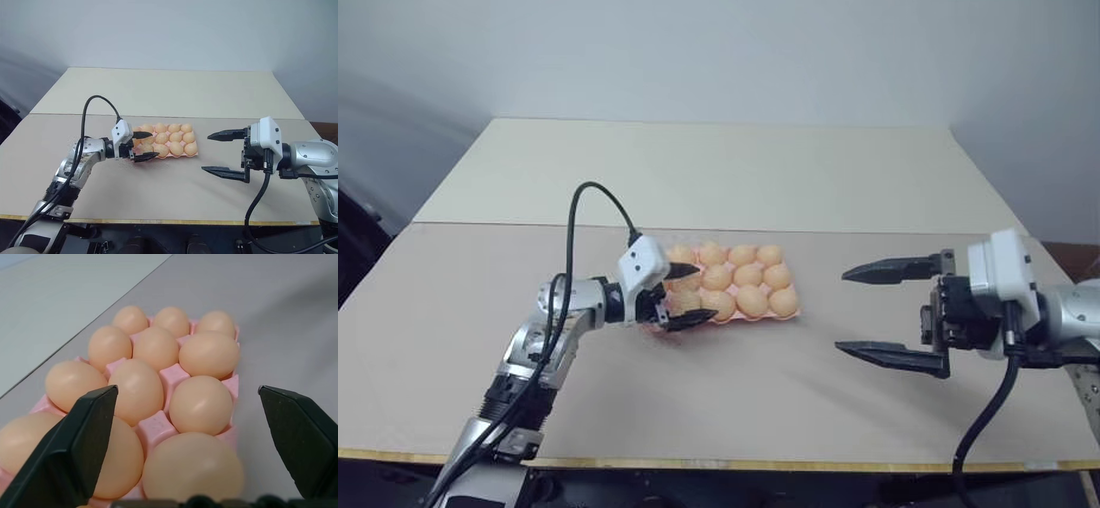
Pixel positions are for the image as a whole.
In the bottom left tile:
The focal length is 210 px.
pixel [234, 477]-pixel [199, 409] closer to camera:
pixel [234, 477]
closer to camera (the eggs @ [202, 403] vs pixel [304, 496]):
pixel [304, 496]
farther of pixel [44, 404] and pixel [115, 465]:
pixel [44, 404]
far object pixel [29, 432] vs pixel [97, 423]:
pixel [29, 432]
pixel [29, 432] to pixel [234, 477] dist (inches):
4
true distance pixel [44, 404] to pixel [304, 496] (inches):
6
